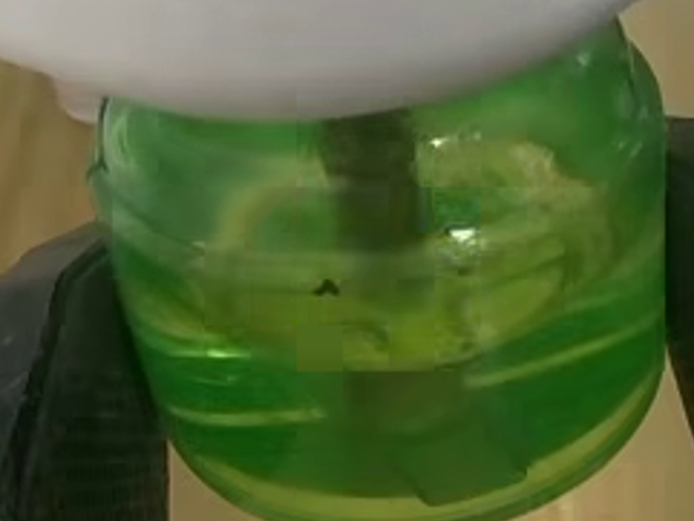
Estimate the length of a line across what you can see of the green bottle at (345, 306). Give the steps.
Real size ≈ 3.8 cm
Opposite edges: (135, 338), (659, 260)
Size in the image = sqrt((659 - 135)^2 + (338 - 260)^2) = 530 px
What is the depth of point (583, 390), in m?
0.078
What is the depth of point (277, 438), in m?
0.079
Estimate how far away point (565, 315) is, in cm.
7.6
